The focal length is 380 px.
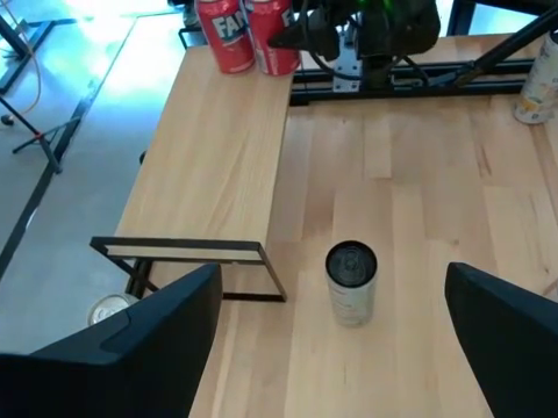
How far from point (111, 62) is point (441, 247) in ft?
8.335

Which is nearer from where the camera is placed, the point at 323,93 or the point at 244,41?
the point at 244,41

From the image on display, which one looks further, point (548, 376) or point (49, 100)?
point (49, 100)

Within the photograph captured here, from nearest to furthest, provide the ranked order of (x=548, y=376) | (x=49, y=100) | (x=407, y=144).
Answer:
(x=548, y=376) → (x=407, y=144) → (x=49, y=100)

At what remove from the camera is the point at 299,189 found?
64.4 cm

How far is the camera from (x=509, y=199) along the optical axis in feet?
1.847

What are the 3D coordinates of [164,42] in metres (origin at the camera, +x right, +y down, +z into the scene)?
(-0.743, -1.084, 2.479)

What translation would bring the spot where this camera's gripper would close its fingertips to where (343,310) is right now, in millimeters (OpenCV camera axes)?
(63, 103, 342)

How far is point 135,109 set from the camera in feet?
7.100

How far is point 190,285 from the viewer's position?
89 millimetres

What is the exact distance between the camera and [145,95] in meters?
2.219

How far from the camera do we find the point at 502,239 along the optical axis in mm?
532

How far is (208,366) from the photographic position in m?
0.515

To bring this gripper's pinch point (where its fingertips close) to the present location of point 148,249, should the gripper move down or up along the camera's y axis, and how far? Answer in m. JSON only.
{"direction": "down", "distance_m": 0.028}

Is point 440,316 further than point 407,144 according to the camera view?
No

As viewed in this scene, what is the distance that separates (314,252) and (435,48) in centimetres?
50.9

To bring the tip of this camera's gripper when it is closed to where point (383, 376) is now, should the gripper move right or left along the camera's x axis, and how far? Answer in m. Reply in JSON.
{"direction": "right", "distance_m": 0.117}

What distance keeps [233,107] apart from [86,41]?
2.648m

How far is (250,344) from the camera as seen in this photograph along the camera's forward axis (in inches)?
20.51

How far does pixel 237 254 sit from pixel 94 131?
2017mm

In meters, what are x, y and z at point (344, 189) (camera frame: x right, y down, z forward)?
(0.110, -0.032, 0.627)

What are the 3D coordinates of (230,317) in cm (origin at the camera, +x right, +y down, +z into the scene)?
(-6.9, 15.8, 54.7)

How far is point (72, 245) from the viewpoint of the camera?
5.690ft

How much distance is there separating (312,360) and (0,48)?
130.21 inches

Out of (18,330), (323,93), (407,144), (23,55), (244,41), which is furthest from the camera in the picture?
(23,55)

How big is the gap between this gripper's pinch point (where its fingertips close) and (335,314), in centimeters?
43.6

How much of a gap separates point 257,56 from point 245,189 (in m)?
0.228
